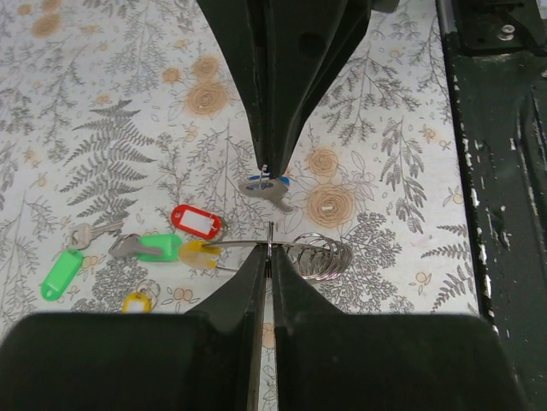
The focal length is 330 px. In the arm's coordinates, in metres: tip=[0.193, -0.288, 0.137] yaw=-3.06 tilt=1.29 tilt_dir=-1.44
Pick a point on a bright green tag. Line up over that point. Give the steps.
Bright green tag: at (67, 265)
Going straight down, the gripper lands at: (294, 296)
Error right in the image ≈ -0.200 m
Error up in the image ≈ 0.029 m
Image right, in the arm's axes = (cos(yaw), sin(yaw)) = (cos(-3.06), sin(-3.06)) = (-0.997, -0.082)
Image up, in the arm's axes = (-sin(yaw), cos(yaw)) = (0.082, -0.997)
Move = error right × image right + error up × image up = -0.200 × (-0.997, -0.082) + 0.029 × (0.082, -0.997) = (0.202, -0.013) m
Target = tip + move = (0.193, -0.288) + (0.202, -0.013) = (0.395, -0.301) m
Distance to move = √(0.202² + (-0.013)²) = 0.202 m
Lined up before moving (within 0.02 m)? 0.202 ≥ 0.02, so no
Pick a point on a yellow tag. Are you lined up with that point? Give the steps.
Yellow tag: at (138, 303)
Going straight down, the gripper lands at: (294, 296)
Error right in the image ≈ -0.127 m
Error up in the image ≈ -0.004 m
Image right, in the arm's axes = (cos(yaw), sin(yaw)) = (cos(-3.06), sin(-3.06)) = (-0.997, -0.082)
Image up, in the arm's axes = (-sin(yaw), cos(yaw)) = (0.082, -0.997)
Move = error right × image right + error up × image up = -0.127 × (-0.997, -0.082) + (-0.004) × (0.082, -0.997) = (0.126, 0.014) m
Target = tip + move = (0.193, -0.288) + (0.126, 0.014) = (0.319, -0.274) m
Distance to move = √(0.126² + 0.014²) = 0.127 m
Lined up (within 0.02 m)? 0.127 ≥ 0.02, so no
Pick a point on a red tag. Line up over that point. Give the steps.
Red tag: at (197, 222)
Going straight down, the gripper lands at: (294, 296)
Error right in the image ≈ -0.083 m
Error up in the image ≈ 0.064 m
Image right, in the arm's axes = (cos(yaw), sin(yaw)) = (cos(-3.06), sin(-3.06)) = (-0.997, -0.082)
Image up, in the arm's axes = (-sin(yaw), cos(yaw)) = (0.082, -0.997)
Move = error right × image right + error up × image up = -0.083 × (-0.997, -0.082) + 0.064 × (0.082, -0.997) = (0.088, -0.057) m
Target = tip + move = (0.193, -0.288) + (0.088, -0.057) = (0.281, -0.345) m
Distance to move = √(0.088² + (-0.057)²) = 0.105 m
Lined up before moving (within 0.02 m)? 0.105 ≥ 0.02, so no
